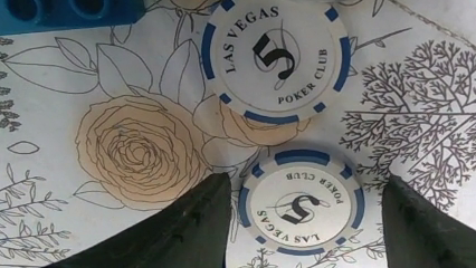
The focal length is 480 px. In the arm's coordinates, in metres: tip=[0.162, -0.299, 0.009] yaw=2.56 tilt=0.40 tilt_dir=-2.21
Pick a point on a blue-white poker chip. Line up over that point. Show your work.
Blue-white poker chip: pixel (300, 207)
Where the gripper would land: (303, 181)
Offset right in the image ≈ -0.001 m
Offset up in the image ≈ -0.011 m
Image right, in the arm's axes = (cos(yaw), sin(yaw)) = (cos(2.56), sin(2.56)) = (-0.836, 0.549)
Image up, in the arm's axes = (-sin(yaw), cos(yaw)) = (-0.549, -0.836)
Move = offset right × image right + offset up × image up = -0.001 × (-0.836, 0.549) + (-0.011) × (-0.549, -0.836) = (0.007, 0.009) m
Target = tip + move = (0.162, -0.299) + (0.007, 0.009) = (0.169, -0.290) m
Length of the move = √(0.007² + 0.009²) = 0.011 m
Lined up before the move (within 0.02 m)? 0.011 < 0.02, so yes
